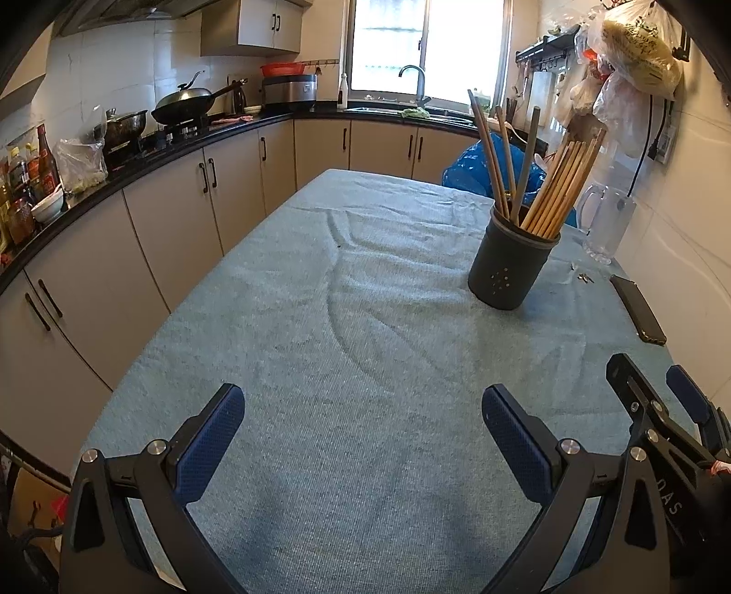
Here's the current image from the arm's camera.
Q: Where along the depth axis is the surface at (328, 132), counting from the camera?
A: 54 in
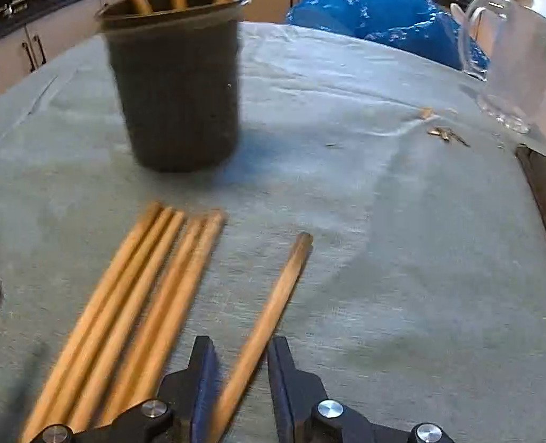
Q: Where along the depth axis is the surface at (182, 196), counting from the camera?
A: 7 in
